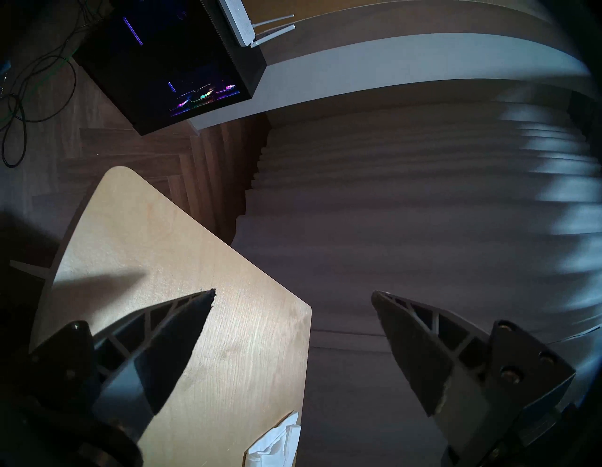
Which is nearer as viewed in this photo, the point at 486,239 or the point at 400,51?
the point at 400,51

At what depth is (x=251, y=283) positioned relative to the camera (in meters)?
0.345

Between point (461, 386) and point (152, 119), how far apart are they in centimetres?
109.9

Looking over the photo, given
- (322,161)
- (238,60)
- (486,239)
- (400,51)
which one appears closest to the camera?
(238,60)

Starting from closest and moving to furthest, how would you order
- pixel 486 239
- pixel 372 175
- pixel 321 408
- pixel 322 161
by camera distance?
pixel 321 408 < pixel 486 239 < pixel 372 175 < pixel 322 161

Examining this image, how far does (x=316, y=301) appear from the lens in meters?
1.176

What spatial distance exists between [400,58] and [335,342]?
124.0 centimetres

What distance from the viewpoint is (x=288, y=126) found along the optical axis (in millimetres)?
1973

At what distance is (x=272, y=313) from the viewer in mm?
406

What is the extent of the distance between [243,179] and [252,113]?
2.271 ft

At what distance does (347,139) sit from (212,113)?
99.9cm

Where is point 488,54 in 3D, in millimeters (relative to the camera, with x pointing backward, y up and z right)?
(-647, 678, 728)

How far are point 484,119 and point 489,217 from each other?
0.866 meters

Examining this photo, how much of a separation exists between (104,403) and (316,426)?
119.6 cm

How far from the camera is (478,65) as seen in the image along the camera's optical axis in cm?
70.1

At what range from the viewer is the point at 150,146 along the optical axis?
3.115 ft

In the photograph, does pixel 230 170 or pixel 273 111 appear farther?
pixel 273 111

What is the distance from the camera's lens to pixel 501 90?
1.387 m

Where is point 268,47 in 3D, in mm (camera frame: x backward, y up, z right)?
(-960, 859, -134)

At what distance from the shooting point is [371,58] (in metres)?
0.794

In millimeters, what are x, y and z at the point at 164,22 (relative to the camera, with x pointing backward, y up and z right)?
(-504, 590, -373)

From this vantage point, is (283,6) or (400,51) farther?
(283,6)

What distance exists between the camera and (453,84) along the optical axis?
1.482 m
